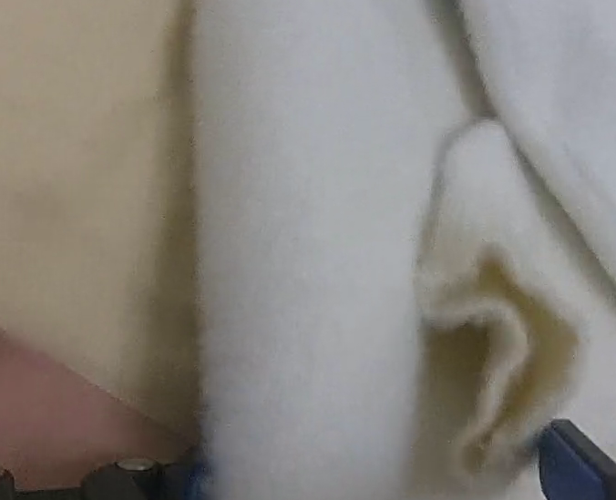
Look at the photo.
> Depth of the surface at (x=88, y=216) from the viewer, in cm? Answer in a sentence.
The surface at (x=88, y=216) appears at a camera distance of 15.4 cm.
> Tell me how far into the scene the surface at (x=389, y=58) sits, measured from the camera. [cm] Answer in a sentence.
The surface at (x=389, y=58) is at a depth of 19.1 cm.
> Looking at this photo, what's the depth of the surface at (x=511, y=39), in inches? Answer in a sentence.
The surface at (x=511, y=39) is at a depth of 8.5 in.
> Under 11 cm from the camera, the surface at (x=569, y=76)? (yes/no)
no
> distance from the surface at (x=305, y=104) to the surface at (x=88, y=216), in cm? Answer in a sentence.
The segment joining the surface at (x=305, y=104) and the surface at (x=88, y=216) has a length of 5.9 cm.
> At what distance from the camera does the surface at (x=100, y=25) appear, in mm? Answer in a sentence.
From the viewpoint of this photo, the surface at (x=100, y=25) is 167 mm away.
